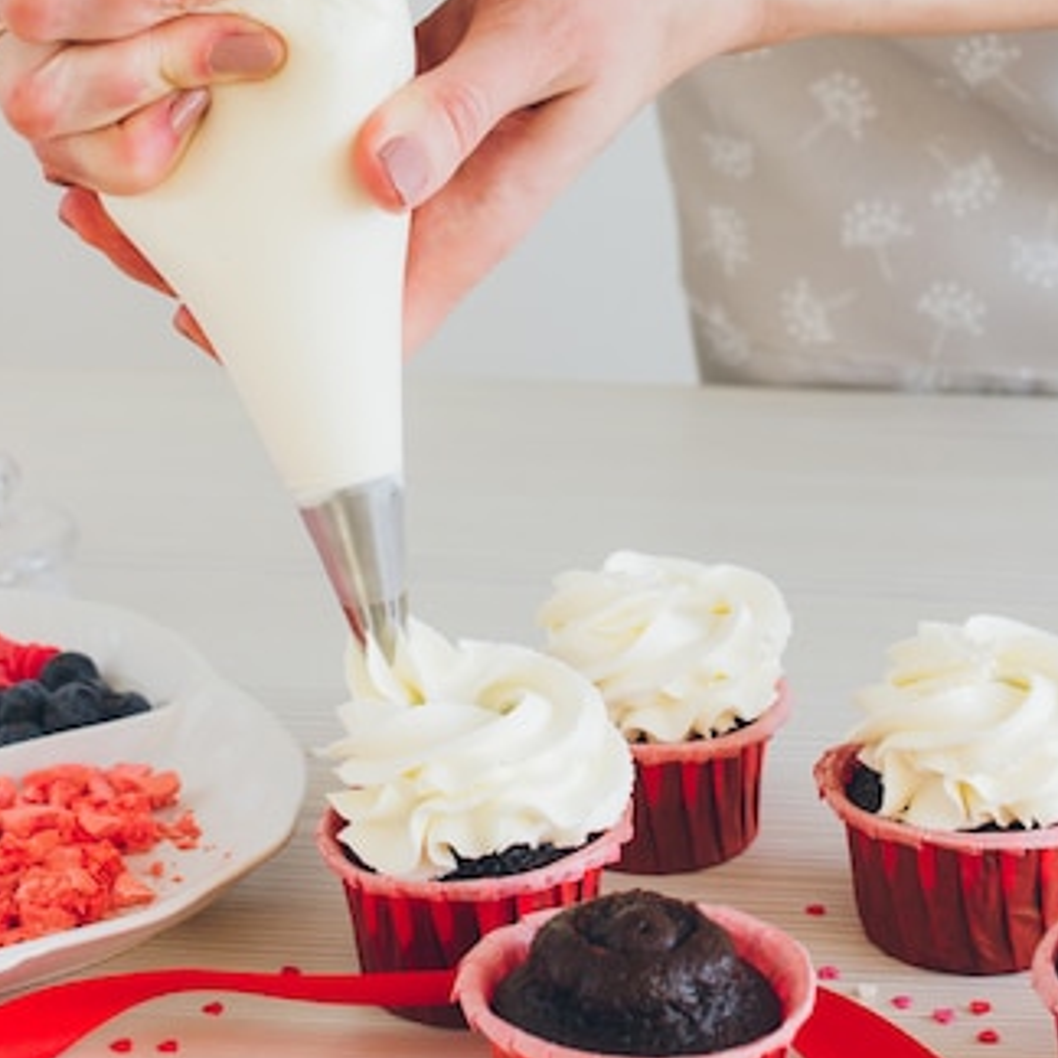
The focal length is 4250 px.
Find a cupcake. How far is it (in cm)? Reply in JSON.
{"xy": [468, 798], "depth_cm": 97.2}
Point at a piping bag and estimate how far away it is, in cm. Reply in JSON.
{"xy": [347, 53], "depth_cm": 93.1}
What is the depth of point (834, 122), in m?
1.418
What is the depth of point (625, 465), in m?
1.342
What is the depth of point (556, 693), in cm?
100.3
